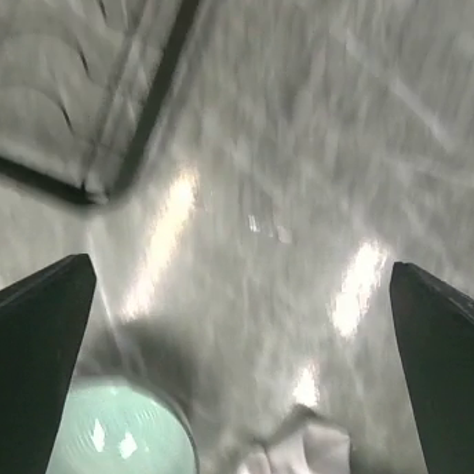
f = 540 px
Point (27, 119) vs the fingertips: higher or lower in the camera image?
In the camera image, point (27, 119) appears higher than the fingertips.
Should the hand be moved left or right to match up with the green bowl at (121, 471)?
From what I can see, left.
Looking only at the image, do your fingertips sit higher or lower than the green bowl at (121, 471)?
In the image, the fingertips appear higher than the green bowl at (121, 471).
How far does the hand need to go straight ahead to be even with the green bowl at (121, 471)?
0.4 inches forward.
